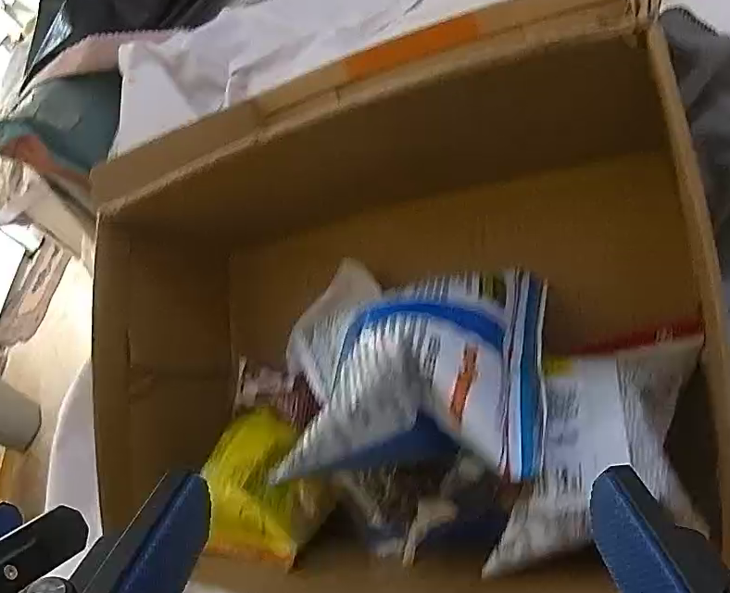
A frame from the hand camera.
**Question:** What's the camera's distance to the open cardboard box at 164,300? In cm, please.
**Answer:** Approximately 31.8 cm.

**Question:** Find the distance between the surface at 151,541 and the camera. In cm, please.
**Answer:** 8.7 cm, roughly.

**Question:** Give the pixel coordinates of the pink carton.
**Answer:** I can't find the pink carton in this picture.

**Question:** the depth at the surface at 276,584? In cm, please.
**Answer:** 21.0 cm from the camera.

